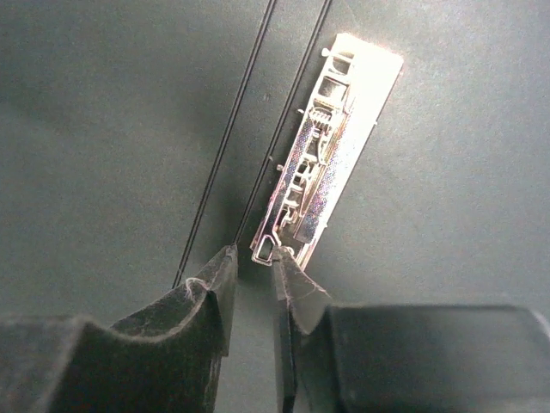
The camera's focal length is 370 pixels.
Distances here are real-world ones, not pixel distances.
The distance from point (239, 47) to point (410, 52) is 0.07 metres.
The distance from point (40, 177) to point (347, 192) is 0.14 metres.
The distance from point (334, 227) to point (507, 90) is 0.09 metres.
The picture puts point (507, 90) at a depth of 0.15 metres.
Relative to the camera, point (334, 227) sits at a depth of 0.17 metres.
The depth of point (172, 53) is 0.15 metres.
